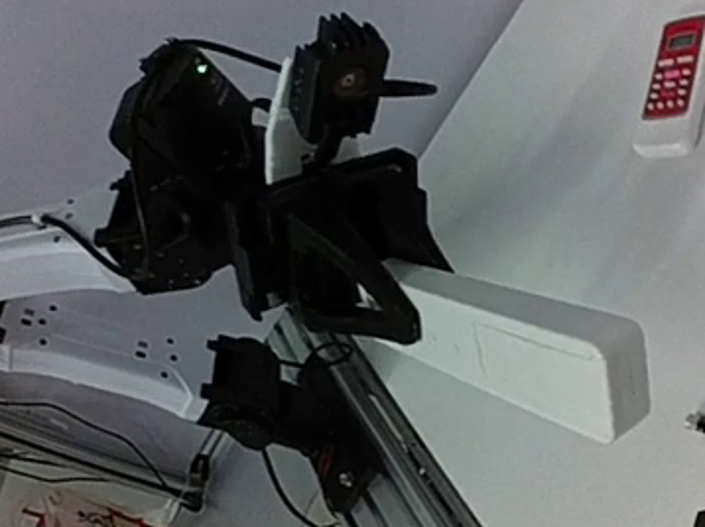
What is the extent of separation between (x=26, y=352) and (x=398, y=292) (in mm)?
398

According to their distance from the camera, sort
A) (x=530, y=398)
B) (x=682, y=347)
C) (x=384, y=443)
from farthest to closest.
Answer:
(x=384, y=443), (x=682, y=347), (x=530, y=398)

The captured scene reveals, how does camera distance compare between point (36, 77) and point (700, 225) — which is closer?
point (700, 225)

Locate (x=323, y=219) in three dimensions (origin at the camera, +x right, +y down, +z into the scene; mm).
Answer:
(-12, -19, 293)

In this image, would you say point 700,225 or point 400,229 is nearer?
point 400,229

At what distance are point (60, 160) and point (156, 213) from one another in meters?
0.342

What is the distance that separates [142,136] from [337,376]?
41.1 centimetres

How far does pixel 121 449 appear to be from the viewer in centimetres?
83.0

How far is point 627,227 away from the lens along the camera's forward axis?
486mm

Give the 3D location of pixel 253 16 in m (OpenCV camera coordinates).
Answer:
(-0.108, -0.258, 0.677)

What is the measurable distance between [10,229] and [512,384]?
387mm

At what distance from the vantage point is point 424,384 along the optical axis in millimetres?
613

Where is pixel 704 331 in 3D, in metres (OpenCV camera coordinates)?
(0.226, 0.046, 0.396)

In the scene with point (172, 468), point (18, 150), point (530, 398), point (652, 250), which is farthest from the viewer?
point (172, 468)

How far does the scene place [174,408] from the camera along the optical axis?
581mm

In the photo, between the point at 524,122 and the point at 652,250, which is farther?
the point at 524,122

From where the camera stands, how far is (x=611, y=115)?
54.5 centimetres

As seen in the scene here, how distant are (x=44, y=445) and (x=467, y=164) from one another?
0.609m

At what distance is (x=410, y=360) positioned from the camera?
25.42 inches

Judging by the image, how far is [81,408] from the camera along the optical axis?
2.604 feet

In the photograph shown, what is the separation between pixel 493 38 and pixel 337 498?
0.552 meters

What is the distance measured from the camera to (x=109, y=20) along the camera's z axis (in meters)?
0.630

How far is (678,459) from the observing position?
375 mm
